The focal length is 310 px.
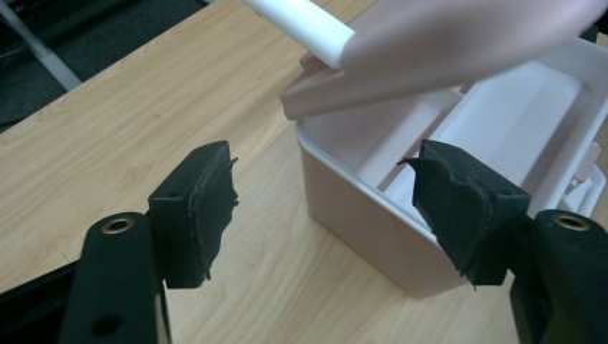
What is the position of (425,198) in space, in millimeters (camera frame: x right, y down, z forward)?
(39, 8, 101)

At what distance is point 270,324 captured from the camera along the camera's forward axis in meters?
0.265

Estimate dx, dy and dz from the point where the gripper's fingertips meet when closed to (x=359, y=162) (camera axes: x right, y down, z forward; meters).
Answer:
(0.034, -0.002, 0.114)

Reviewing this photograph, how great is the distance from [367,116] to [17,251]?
358 mm

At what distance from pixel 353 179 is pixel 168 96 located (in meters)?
0.314

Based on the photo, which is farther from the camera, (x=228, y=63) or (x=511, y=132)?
(x=228, y=63)

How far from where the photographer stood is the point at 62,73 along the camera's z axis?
1.320 meters

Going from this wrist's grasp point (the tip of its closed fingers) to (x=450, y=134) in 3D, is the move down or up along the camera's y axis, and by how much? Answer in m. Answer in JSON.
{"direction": "up", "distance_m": 0.024}

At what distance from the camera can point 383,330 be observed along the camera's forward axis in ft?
0.858

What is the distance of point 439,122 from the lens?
236 mm

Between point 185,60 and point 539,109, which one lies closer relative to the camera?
point 539,109

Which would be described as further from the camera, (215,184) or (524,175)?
(524,175)

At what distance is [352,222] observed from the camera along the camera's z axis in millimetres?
243

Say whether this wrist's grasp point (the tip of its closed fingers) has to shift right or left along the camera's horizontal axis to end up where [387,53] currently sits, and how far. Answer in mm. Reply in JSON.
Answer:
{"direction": "right", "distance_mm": 26}

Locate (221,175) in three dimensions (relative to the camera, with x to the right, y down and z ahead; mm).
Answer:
(-25, 1, 93)

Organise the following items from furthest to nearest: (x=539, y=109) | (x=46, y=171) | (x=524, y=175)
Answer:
(x=46, y=171) → (x=539, y=109) → (x=524, y=175)

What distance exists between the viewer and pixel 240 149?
0.357 metres

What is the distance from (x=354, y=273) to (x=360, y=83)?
0.203 metres

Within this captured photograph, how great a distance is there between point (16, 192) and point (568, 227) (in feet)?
1.509

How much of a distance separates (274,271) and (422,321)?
0.135 m

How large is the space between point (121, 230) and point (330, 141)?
17.6 centimetres

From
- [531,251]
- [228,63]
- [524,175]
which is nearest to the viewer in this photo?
[531,251]

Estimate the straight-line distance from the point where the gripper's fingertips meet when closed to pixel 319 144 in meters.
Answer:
0.122

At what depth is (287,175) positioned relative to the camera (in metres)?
0.338

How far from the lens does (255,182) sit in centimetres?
33.4

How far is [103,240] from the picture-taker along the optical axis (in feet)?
0.216

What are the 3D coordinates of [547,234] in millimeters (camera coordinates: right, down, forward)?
(51, 13, 64)
